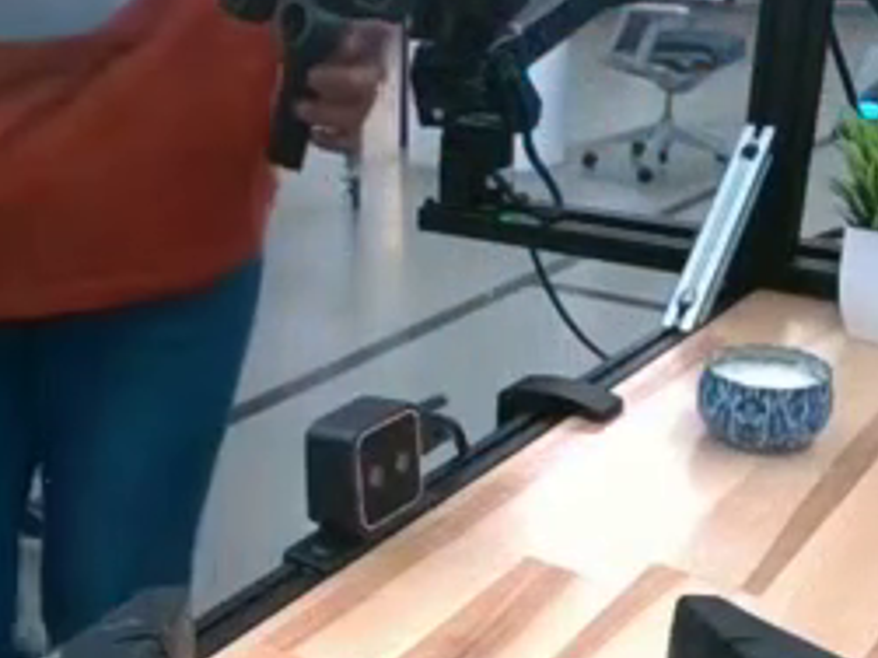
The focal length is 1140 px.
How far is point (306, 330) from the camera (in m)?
3.364
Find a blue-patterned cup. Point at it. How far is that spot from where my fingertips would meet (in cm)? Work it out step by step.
Where the fingertips would meet: pixel (437, 641), depth ~ 10.9 cm
Blue-patterned cup: pixel (764, 386), depth ~ 53.9 cm
Forward = object depth - fingertip depth = 53.9 - 10.9 = 43.0 cm
Right of the fingertips ~ 19.8 cm
Down from the fingertips ~ -4.8 cm
Distance = sqrt(forward**2 + right**2 + down**2) = sqrt(43.0**2 + 19.8**2 + (-4.8)**2) = 47.6 cm
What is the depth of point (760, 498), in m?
0.511
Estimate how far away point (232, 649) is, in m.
0.420
